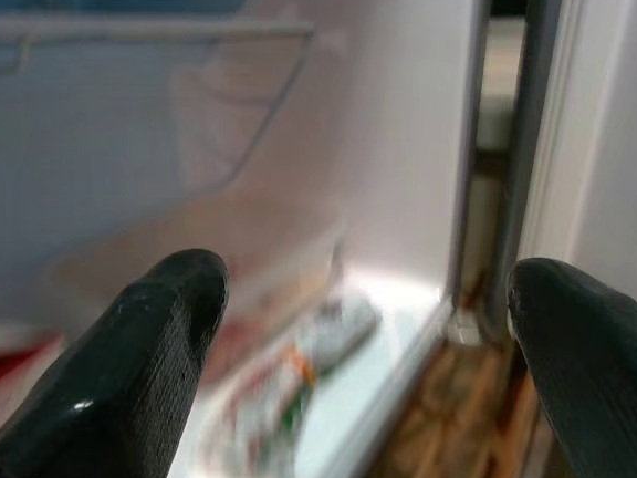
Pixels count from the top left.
<question>Compute the depth of the point at 378,249 in camera coordinates. No need to be exact. Reply in plain English.</question>
<answer>It's 35 cm away.</answer>
<question>Distance of the point at 405,432 from the lens? No need to be exact. Reply in plain English.</question>
<answer>28 cm or so.</answer>
<question>Estimate the camera's range to the point at 533,225. No need to be exact. Reply in plain English.</question>
<answer>Roughly 28 cm.</answer>
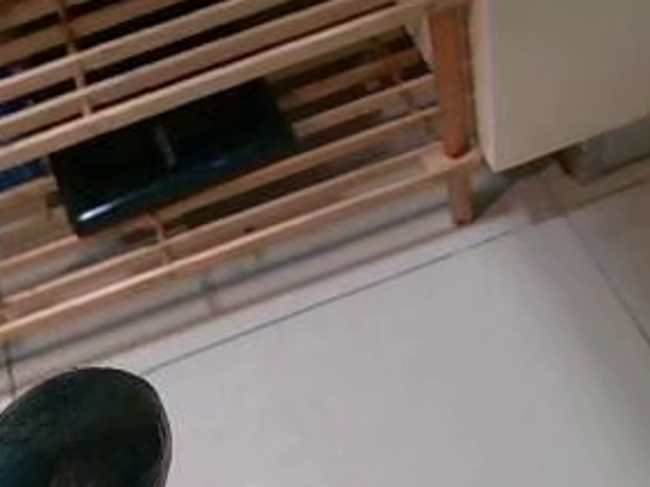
<question>Compute the depth of the point at 254,148 in camera coordinates. No need to be exact. Reply in plain English.</question>
<answer>It's 87 cm away.</answer>
<question>Distance of the point at 358,202 from the lens? No need to be exact. Reply in plain English.</question>
<answer>88 cm or so.</answer>
<question>Estimate the camera's range to the point at 157,336. No need to be exact. Reply in plain English.</question>
<answer>Roughly 89 cm.</answer>
